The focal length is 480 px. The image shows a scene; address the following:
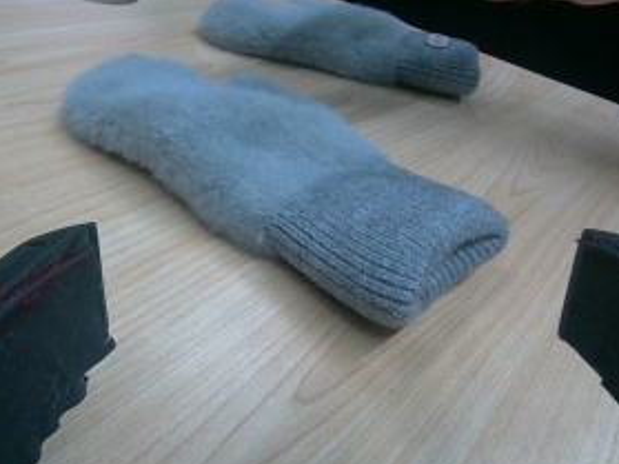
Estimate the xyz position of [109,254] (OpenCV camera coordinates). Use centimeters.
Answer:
(-7.7, 0.9, 18.3)

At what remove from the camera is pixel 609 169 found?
0.321 meters

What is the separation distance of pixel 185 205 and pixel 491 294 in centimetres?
13.8

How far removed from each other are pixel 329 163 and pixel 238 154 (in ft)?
0.132

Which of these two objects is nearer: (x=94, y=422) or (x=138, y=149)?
(x=94, y=422)

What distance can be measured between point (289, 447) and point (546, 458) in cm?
7.9

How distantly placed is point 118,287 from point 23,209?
0.062 meters

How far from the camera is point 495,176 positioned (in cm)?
28.8

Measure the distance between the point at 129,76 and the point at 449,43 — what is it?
0.238 metres

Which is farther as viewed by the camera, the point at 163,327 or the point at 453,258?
the point at 453,258

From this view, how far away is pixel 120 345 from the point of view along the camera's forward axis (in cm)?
15.2

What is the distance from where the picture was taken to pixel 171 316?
0.542 ft

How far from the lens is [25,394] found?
0.065 meters

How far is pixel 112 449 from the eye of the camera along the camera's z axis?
0.126 metres

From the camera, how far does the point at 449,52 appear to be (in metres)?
0.357

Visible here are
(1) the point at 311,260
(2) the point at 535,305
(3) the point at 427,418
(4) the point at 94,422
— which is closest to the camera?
(4) the point at 94,422

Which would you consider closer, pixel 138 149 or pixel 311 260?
pixel 311 260

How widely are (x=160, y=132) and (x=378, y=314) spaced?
124mm

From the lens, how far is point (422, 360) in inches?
6.66

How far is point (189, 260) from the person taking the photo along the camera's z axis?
0.188 metres

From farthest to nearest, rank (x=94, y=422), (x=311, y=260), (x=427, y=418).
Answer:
(x=311, y=260), (x=427, y=418), (x=94, y=422)

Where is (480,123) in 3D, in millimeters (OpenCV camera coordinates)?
(121, -77, 346)

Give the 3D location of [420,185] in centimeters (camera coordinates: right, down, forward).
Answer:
(4.3, -1.8, 19.1)
